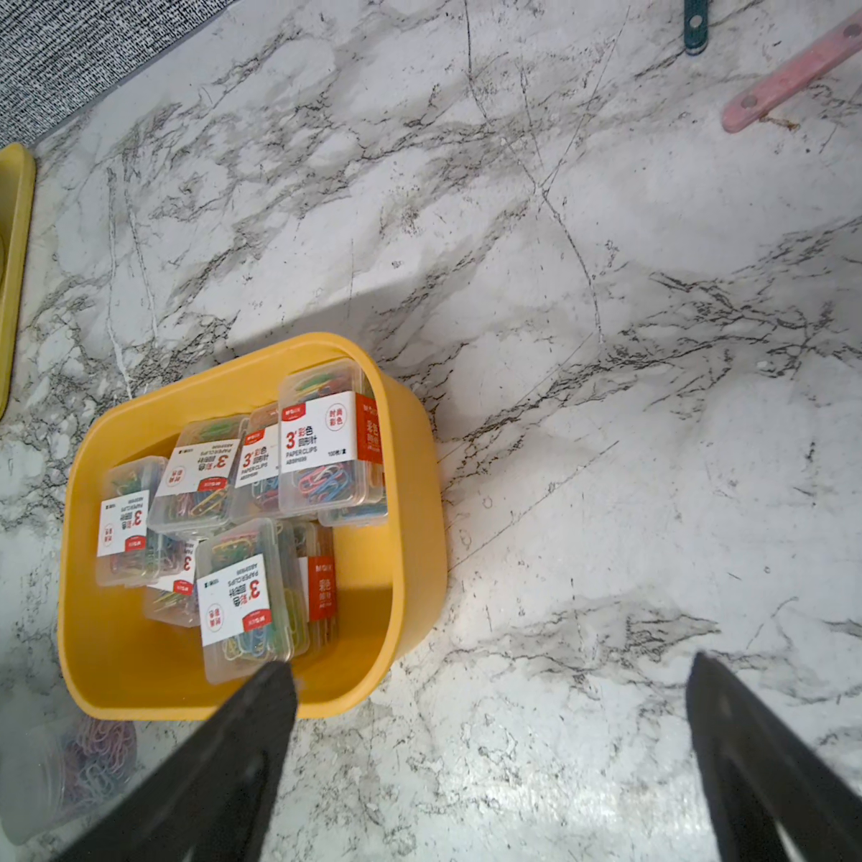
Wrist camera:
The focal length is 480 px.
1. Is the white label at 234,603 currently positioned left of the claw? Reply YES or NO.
YES
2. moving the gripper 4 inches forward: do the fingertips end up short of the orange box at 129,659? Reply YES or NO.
YES
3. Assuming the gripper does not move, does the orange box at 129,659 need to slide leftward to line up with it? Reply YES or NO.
NO
